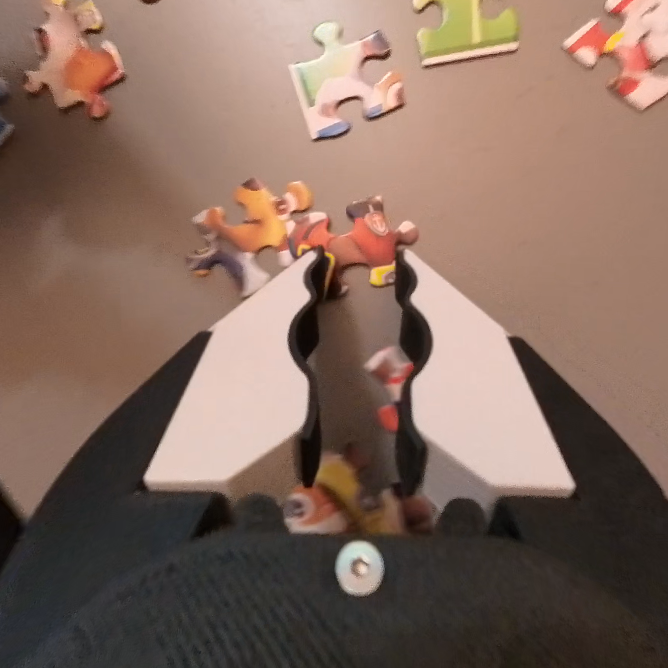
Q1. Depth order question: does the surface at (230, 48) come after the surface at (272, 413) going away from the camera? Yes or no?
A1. yes

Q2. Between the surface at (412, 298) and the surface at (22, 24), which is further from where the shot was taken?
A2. the surface at (22, 24)

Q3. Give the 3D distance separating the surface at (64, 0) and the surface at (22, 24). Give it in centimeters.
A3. 2.2 cm

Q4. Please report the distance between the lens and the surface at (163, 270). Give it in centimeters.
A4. 16.9 cm

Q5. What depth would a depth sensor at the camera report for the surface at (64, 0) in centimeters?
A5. 16.6 cm

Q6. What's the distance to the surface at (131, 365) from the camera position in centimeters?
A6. 17.5 cm

